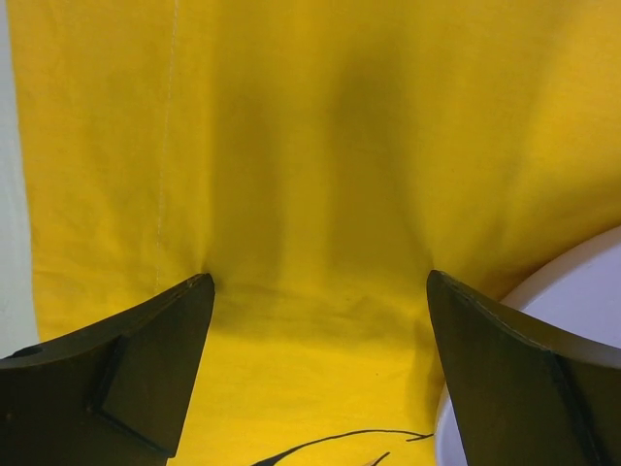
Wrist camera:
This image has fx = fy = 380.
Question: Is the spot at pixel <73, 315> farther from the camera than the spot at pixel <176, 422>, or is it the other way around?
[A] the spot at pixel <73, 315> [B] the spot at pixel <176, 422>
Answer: [A]

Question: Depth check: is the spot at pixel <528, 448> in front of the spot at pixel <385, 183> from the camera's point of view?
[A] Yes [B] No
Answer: [A]

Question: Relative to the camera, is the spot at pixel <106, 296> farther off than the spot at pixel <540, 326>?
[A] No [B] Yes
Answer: [B]

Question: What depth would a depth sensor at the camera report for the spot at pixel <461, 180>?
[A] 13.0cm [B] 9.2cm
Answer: [A]

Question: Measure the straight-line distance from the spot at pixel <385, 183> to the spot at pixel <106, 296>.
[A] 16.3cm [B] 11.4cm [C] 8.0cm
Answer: [B]

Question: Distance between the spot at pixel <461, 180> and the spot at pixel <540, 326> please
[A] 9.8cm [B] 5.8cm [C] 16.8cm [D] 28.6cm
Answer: [B]

